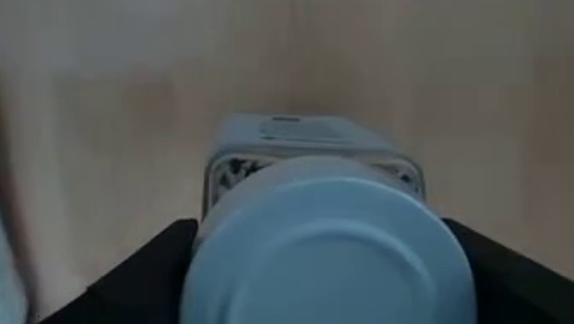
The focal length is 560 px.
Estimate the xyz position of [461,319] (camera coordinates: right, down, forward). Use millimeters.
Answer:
(26, 23, 85)

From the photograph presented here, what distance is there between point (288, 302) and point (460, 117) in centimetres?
14.5

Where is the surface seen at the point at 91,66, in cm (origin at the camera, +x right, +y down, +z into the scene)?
(-7.0, -3.5, 19.7)

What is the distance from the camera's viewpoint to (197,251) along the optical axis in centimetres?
8.1

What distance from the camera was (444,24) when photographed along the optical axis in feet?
0.653

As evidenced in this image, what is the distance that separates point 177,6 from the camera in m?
0.193

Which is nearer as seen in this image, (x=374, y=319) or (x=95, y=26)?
(x=374, y=319)

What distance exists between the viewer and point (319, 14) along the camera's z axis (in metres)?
0.196

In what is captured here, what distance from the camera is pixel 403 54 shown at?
20.1cm

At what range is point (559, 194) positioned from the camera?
21.7cm

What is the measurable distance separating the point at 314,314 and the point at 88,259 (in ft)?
0.509

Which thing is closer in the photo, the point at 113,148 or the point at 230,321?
the point at 230,321

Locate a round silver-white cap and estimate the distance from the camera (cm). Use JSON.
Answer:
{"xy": [322, 304], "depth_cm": 8.3}

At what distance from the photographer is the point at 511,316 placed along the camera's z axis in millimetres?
76

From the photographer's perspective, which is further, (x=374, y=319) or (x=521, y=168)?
(x=521, y=168)

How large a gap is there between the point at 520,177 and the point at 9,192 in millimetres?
193

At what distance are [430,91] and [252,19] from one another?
7.0 cm

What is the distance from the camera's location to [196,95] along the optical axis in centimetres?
20.1
